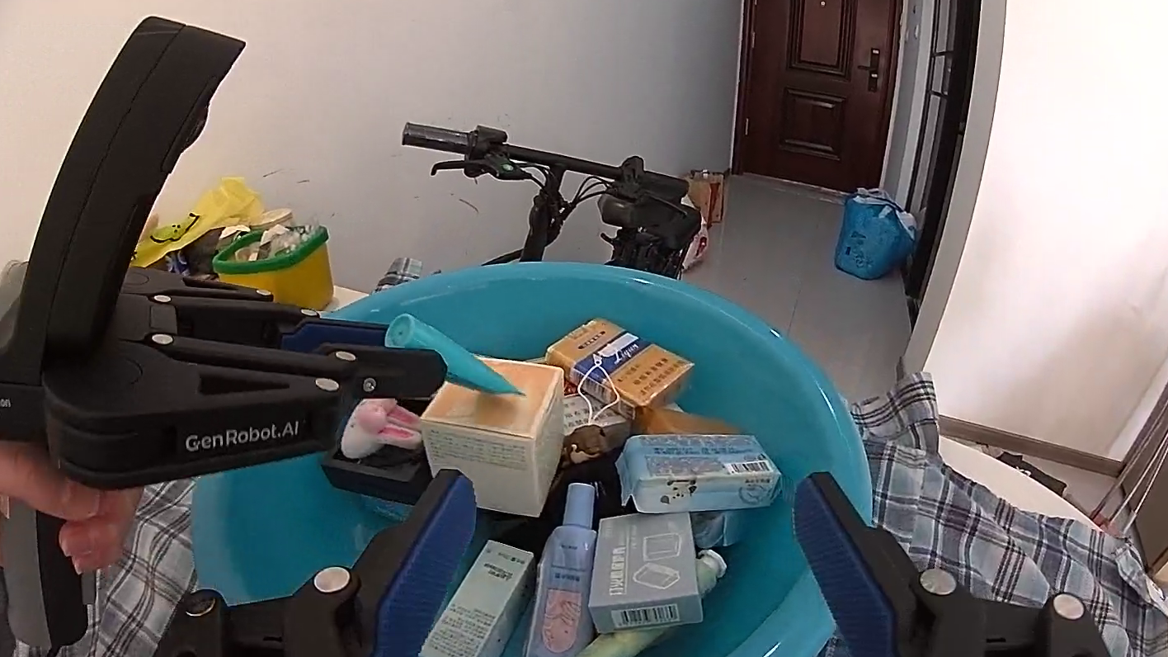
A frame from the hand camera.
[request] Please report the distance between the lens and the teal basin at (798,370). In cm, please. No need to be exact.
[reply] 28
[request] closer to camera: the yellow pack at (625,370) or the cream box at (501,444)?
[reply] cream box
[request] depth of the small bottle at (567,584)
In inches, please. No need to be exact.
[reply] 9
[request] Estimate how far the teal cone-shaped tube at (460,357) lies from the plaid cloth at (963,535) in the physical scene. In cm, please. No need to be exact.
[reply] 32
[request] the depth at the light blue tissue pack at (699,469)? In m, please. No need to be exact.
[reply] 0.24
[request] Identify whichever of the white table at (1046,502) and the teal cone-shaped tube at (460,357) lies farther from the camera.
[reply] white table
